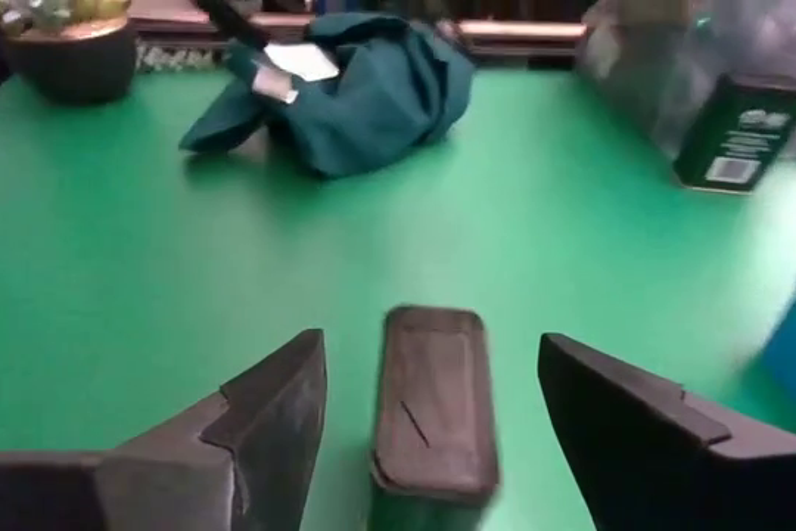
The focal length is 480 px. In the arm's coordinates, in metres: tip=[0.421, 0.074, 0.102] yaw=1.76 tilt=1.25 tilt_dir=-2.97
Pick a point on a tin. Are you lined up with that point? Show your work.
Tin: at (429, 398)
Spot straight below the gripper: (430, 406)
Offset right in the picture ≈ 0.000 m
Offset up in the picture ≈ 0.003 m
Picture right, in the arm's axes = (cos(yaw), sin(yaw)) = (cos(1.76), sin(1.76)) = (-0.188, 0.982)
Picture up, in the arm's axes = (-sin(yaw), cos(yaw)) = (-0.982, -0.188)
Move = offset right * picture right + offset up * picture up = 0.000 * (-0.188, 0.982) + 0.003 * (-0.982, -0.188) = (-0.003, -0.001) m
Target = tip + move = (0.421, 0.074) + (-0.003, -0.001) = (0.418, 0.073) m
Distance to move = sqrt((-0.003)^2 + (-0.001)^2) = 0.003 m
Lined up (within 0.02 m)? 0.003 < 0.02, so yes
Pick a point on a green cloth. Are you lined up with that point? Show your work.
Green cloth: at (342, 74)
Spot straight below the gripper: (430, 406)
Offset right in the picture ≈ -0.051 m
Offset up in the picture ≈ 0.314 m
Picture right, in the arm's axes = (cos(yaw), sin(yaw)) = (cos(1.76), sin(1.76)) = (-0.188, 0.982)
Picture up, in the arm's axes = (-sin(yaw), cos(yaw)) = (-0.982, -0.188)
Move = offset right * picture right + offset up * picture up = -0.051 * (-0.188, 0.982) + 0.314 * (-0.982, -0.188) = (-0.299, -0.109) m
Target = tip + move = (0.421, 0.074) + (-0.299, -0.109) = (0.122, -0.035) m
Distance to move = sqrt((-0.299)^2 + (-0.109)^2) = 0.318 m
Lined up (within 0.02 m)? 0.318 >= 0.02, so no
